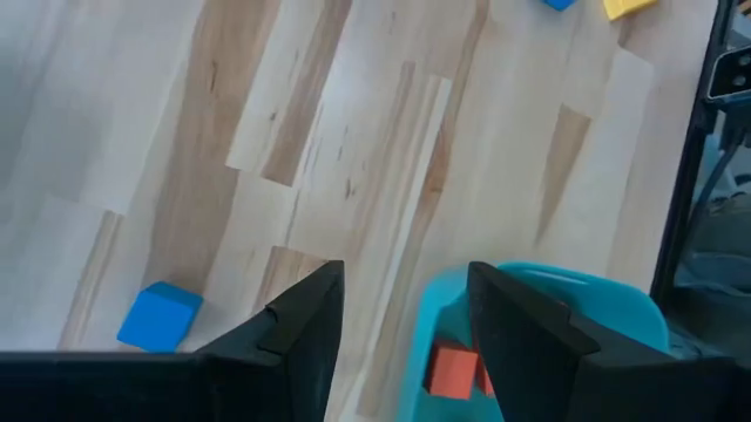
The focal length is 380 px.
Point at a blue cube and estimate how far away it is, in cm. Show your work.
Position in the image: (159, 317)
Edges: (131, 305), (187, 331)
Size in the image = √((187 - 131)² + (331 - 305)²) = 62 px
Actual size ≈ 3.2 cm
Depth = focal length × actual size / size in the image = 380 × 3.2 / 62 = 19.6 cm
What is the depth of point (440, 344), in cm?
25.2
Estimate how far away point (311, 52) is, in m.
0.26
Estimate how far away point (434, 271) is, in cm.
28.0
